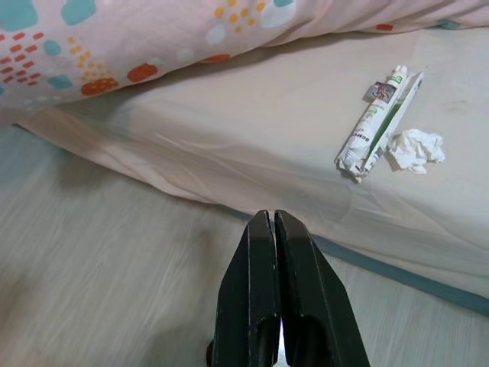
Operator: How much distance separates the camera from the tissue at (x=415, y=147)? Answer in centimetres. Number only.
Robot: 29.4
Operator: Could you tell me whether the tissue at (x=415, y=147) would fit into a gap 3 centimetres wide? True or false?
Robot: false
